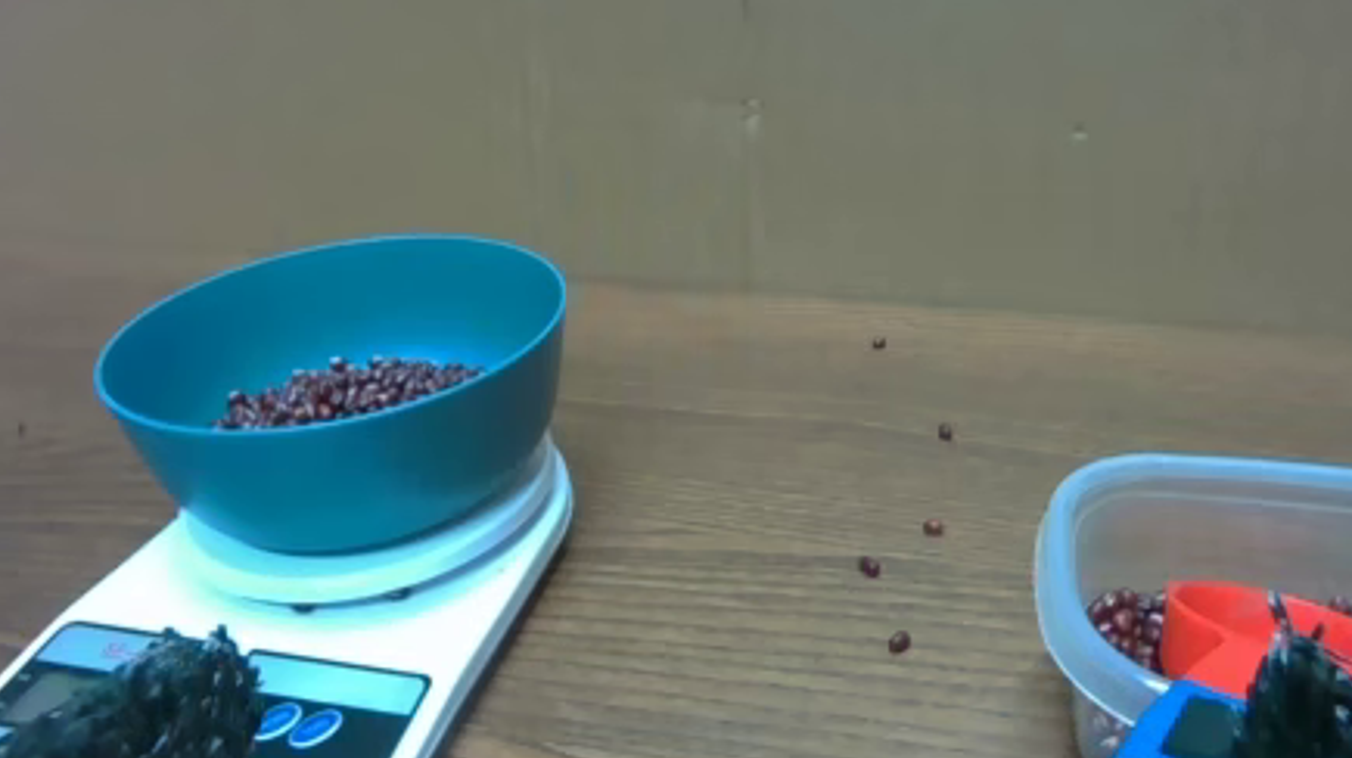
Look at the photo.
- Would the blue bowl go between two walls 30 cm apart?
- Yes.
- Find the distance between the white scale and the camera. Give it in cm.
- 33.9 cm.
